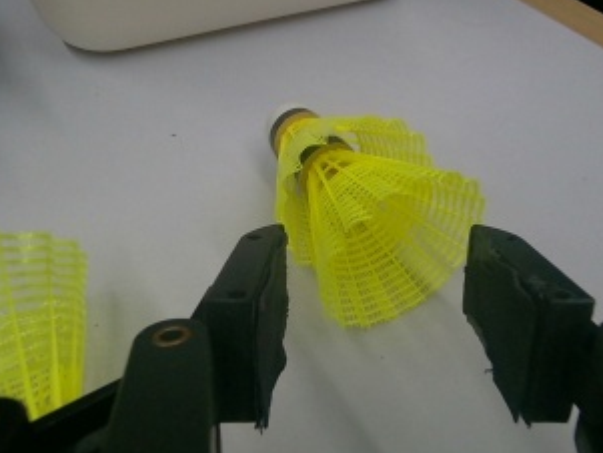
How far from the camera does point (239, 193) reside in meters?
0.201

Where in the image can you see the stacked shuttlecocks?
[367, 215]

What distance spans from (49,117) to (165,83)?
0.060 m

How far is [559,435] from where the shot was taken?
0.452 ft

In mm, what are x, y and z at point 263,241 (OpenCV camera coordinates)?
(-8, 3, 96)

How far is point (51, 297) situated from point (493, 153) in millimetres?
205

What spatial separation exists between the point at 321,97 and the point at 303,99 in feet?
0.035

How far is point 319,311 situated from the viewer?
0.543 ft

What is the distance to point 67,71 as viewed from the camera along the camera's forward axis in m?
0.254

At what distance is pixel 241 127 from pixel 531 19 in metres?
0.248

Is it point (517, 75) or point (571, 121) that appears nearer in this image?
point (571, 121)

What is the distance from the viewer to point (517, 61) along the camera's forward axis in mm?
279

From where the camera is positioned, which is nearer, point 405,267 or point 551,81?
point 405,267

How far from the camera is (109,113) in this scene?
9.17 inches

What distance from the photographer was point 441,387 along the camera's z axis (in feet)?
0.485

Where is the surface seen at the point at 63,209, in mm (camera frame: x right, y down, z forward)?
(-100, -7, 193)

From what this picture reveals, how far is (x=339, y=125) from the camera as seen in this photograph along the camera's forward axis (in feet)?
0.540

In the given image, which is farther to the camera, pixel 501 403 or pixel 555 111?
pixel 555 111
